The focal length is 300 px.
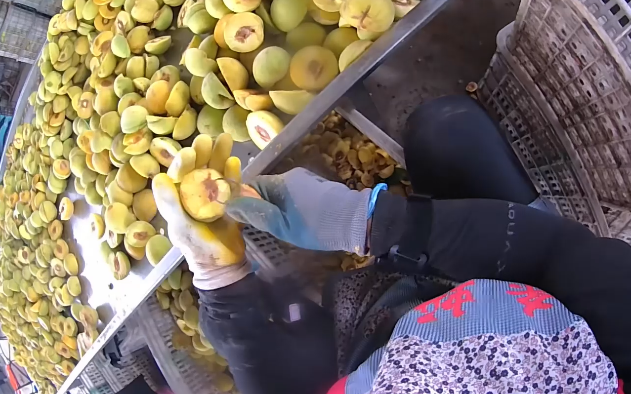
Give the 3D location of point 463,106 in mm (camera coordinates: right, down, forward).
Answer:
(154, -92, 277)

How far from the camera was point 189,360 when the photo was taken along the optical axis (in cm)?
78.1

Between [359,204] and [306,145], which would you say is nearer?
[359,204]

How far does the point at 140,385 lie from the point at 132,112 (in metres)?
0.998

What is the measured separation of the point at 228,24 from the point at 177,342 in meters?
0.786

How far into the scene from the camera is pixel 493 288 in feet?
0.705

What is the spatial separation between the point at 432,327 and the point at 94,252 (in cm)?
72.2

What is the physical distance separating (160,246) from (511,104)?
2.517ft

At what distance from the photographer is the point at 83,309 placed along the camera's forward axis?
1.841ft

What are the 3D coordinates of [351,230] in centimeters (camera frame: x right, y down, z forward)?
(3.2, 3.0, 27.0)

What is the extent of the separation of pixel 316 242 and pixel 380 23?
10.00 inches

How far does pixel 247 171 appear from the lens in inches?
14.67

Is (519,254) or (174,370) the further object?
(174,370)

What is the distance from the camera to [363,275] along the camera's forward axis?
1.458 ft

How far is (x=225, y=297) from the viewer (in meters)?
0.320

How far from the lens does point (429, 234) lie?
25.2 cm

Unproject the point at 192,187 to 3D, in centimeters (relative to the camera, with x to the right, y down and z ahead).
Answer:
(-12.6, -0.9, 29.5)

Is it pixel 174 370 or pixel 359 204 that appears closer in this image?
pixel 359 204

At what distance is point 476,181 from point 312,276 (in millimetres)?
453

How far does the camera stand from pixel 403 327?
0.224 metres

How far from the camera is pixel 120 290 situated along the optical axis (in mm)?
547
